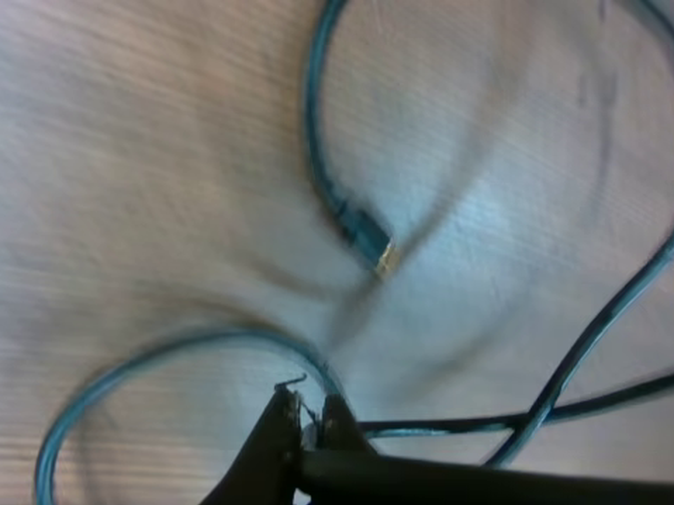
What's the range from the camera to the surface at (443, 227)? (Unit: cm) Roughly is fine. 19
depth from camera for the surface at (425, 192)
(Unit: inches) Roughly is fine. 7
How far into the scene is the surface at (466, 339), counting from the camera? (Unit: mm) 227
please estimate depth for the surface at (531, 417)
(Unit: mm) 280
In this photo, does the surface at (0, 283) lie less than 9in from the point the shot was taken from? Yes
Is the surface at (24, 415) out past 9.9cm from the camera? Yes
